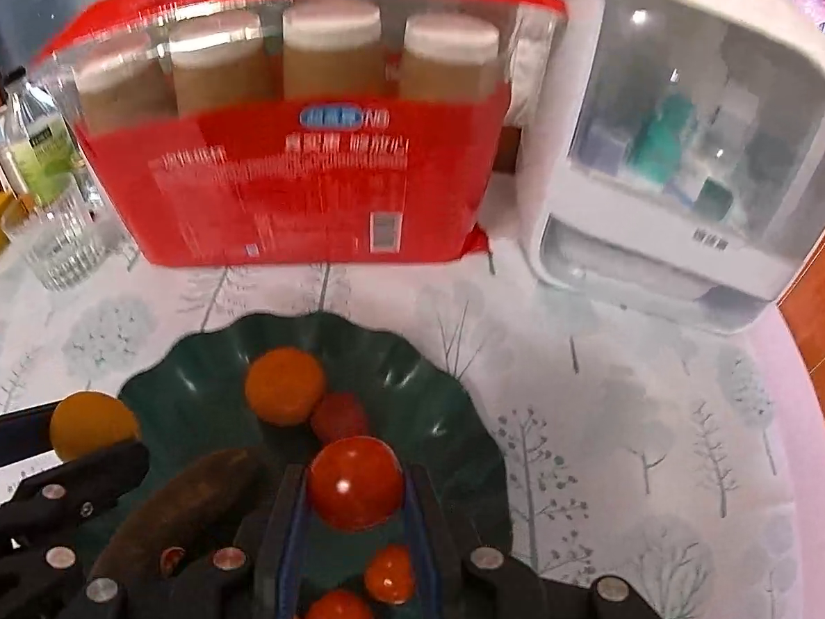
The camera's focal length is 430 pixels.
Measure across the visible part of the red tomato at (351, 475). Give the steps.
True size ≈ 2.5 cm
Opposite edges: (342, 440), (366, 527)
Size in pixels = √((366 − 342)² + (527 − 440)²) = 90 px
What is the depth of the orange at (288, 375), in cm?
23.7
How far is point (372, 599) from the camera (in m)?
0.191
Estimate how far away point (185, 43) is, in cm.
17.2
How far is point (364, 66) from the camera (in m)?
0.188
